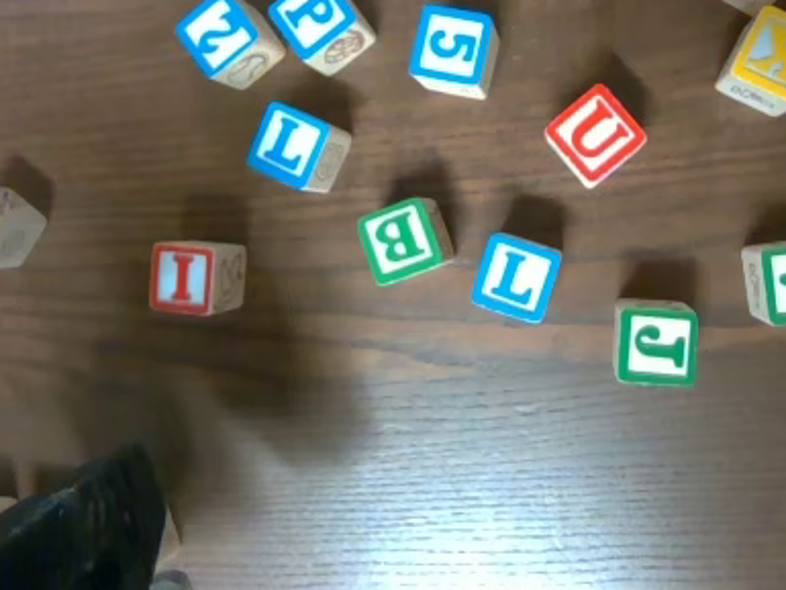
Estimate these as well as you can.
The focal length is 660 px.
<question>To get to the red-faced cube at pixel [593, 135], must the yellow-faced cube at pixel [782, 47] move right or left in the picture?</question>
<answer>left</answer>
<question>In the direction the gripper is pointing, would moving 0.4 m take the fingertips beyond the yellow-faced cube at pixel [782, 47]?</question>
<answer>yes</answer>
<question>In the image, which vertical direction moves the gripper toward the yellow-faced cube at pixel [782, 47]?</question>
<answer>up</answer>
